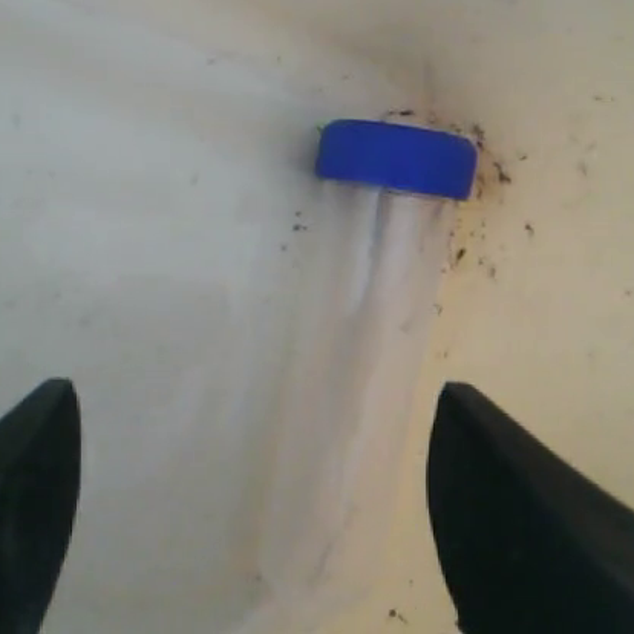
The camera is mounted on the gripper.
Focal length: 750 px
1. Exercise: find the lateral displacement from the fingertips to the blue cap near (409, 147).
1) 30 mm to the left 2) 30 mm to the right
2)
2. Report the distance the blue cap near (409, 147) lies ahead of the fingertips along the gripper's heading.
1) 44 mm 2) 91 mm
1)
